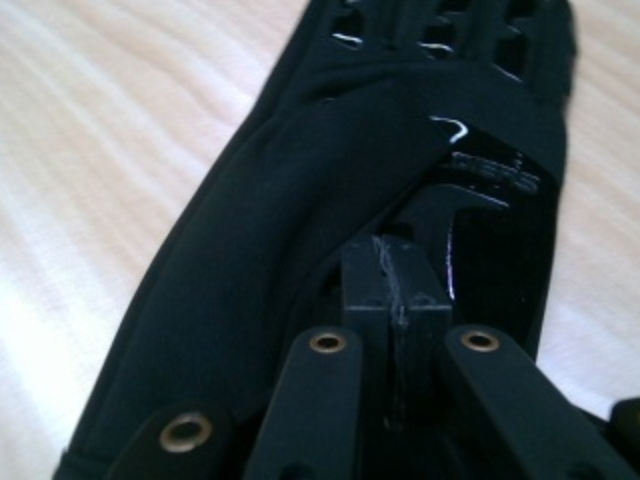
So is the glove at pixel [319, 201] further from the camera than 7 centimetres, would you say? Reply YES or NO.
YES.
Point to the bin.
No bin in this image.
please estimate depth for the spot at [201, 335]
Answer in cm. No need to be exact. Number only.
9
